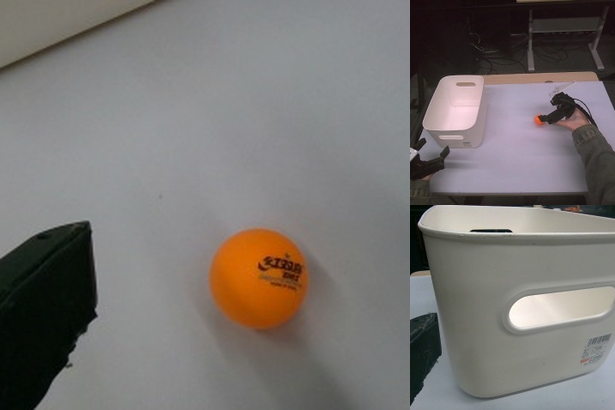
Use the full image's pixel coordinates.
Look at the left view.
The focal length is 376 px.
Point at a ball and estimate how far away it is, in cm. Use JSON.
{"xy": [257, 278], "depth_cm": 13.6}
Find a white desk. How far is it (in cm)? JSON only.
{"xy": [357, 130], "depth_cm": 21.4}
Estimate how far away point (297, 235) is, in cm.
18.5
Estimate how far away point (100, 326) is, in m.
0.170
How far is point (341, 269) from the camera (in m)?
0.175
